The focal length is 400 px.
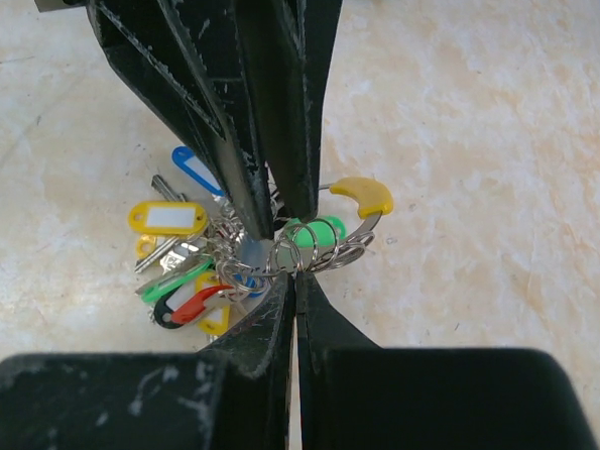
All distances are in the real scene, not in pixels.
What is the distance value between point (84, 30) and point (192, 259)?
17.5cm

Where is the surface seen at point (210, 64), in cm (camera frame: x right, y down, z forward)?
(-2.1, -3.7, 9.1)

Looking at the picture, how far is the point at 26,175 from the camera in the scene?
0.238 m

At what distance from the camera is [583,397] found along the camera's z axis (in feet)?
1.174

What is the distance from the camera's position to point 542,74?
436mm

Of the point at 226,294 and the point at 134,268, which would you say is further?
the point at 134,268

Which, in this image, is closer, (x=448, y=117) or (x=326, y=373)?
(x=326, y=373)

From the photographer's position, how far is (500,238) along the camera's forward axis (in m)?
0.362

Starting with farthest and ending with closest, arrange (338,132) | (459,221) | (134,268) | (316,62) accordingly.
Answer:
1. (459,221)
2. (338,132)
3. (134,268)
4. (316,62)

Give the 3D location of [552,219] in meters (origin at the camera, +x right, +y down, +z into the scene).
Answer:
(0.256, -0.006, 0.392)

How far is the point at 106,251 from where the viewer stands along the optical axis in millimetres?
244

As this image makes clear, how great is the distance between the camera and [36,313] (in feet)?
0.739

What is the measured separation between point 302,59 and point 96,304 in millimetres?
202

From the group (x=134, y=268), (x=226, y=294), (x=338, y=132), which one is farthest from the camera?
(x=338, y=132)

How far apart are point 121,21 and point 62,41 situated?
0.198 metres

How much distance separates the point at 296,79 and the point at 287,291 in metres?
0.061

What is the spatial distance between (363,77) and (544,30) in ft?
0.905

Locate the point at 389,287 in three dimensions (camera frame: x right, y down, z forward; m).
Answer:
(0.071, 0.049, 0.309)

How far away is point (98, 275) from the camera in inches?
9.45

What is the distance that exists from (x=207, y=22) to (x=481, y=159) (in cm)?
34.8

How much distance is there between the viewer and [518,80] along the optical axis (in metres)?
0.419

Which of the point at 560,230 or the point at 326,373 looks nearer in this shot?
the point at 326,373

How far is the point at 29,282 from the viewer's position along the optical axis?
0.745ft
